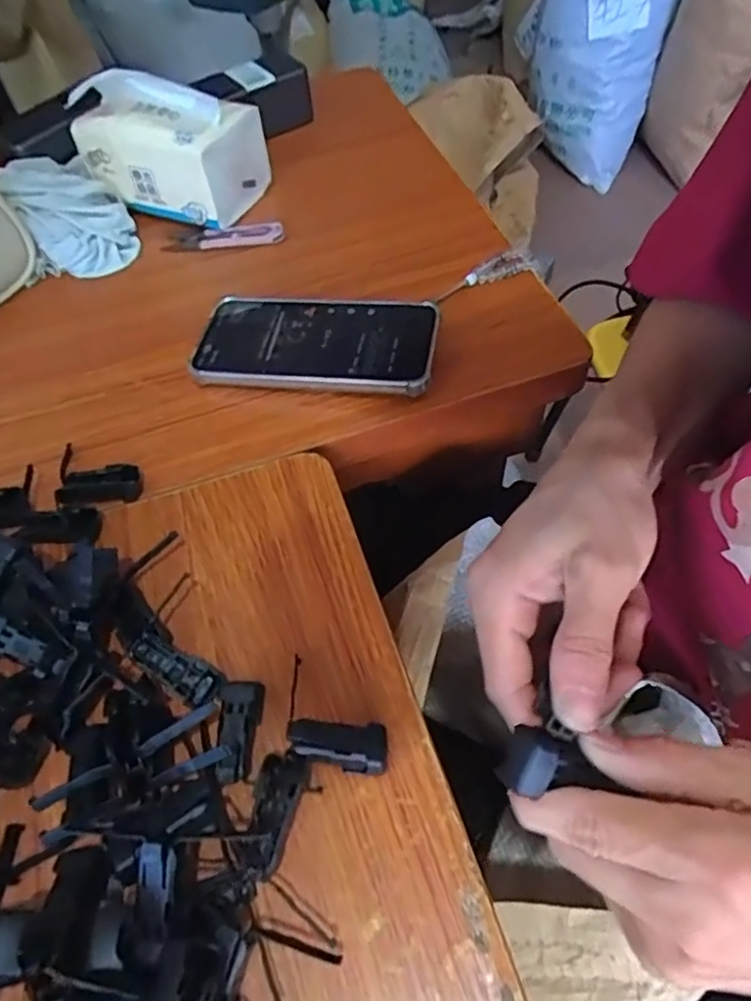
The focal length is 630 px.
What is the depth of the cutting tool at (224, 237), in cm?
53.7
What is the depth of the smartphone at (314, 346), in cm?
44.7
